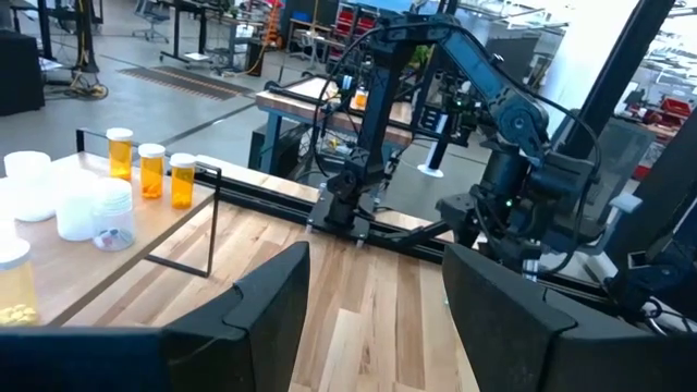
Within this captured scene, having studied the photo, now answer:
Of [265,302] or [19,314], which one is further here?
[19,314]

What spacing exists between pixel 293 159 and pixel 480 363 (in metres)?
2.361

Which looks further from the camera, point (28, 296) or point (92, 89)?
point (92, 89)

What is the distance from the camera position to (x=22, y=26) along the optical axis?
3.403 m

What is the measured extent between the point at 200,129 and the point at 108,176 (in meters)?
3.102

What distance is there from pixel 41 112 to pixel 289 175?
83.97 inches

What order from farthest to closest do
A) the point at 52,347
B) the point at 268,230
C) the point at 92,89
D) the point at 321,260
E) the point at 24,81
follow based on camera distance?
the point at 92,89 → the point at 24,81 → the point at 268,230 → the point at 321,260 → the point at 52,347

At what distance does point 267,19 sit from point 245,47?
1.844ft

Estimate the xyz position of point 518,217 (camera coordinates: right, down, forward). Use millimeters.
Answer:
(244, 27, 509)

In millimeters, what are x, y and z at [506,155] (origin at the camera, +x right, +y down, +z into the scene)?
(232, -65, 521)

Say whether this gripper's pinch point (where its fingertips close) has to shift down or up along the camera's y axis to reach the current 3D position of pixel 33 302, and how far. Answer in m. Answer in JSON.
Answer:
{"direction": "down", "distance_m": 0.056}

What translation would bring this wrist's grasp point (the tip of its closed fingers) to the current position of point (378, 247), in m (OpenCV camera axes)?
(0.047, 0.081, 0.614)

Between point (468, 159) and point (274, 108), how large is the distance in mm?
3127

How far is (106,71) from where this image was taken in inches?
161.99

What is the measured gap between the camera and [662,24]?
495mm

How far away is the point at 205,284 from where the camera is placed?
0.519m

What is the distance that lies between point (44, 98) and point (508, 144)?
390.7cm

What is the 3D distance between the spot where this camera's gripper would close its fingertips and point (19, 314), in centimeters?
28.1

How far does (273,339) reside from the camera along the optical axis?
0.232ft

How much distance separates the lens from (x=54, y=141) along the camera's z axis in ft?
8.013

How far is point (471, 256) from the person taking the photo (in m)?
0.094

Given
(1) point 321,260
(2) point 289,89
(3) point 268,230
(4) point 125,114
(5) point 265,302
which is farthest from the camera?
(4) point 125,114

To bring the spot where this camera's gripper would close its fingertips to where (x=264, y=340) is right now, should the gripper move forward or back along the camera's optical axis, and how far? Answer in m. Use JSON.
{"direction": "back", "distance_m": 0.045}

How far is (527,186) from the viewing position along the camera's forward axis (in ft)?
1.662

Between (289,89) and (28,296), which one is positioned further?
(289,89)

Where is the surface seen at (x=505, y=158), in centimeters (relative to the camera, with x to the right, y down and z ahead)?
(23.1, -6.0, 52.3)

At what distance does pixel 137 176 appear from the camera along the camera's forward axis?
1.491ft
